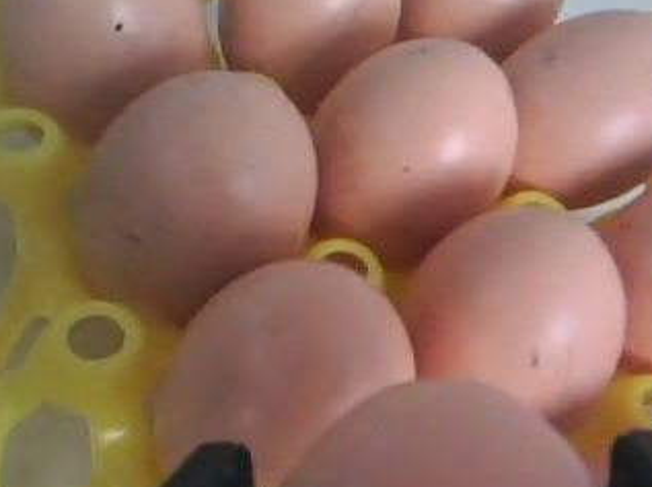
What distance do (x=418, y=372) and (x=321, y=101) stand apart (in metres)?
0.08

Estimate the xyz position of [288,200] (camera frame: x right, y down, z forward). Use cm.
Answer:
(-0.7, -0.8, 18.4)

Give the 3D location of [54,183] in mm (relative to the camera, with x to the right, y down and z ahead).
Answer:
(-52, -11, 200)

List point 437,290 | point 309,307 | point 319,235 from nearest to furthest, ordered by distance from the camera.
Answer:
point 309,307, point 437,290, point 319,235

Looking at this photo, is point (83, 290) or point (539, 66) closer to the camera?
point (83, 290)

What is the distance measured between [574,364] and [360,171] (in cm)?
5.6

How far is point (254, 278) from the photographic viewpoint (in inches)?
6.62

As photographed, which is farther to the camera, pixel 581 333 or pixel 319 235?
pixel 319 235

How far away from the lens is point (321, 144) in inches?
8.09

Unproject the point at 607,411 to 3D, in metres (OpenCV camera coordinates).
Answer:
(0.053, 0.032, 0.188)

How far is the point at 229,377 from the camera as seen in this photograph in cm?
15.9

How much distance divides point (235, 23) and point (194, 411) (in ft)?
0.34

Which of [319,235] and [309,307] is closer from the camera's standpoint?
[309,307]

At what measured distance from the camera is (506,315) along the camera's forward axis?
0.567 feet

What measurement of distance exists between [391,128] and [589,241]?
4.4 cm

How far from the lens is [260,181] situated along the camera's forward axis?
0.590ft

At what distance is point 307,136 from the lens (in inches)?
7.51

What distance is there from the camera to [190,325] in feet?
0.57

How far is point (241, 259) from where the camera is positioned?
18.2 centimetres

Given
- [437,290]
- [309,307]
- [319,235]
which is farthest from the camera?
[319,235]

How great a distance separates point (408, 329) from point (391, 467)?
88mm

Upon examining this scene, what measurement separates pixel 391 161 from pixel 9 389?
0.08 metres

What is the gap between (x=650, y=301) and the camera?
0.20 metres
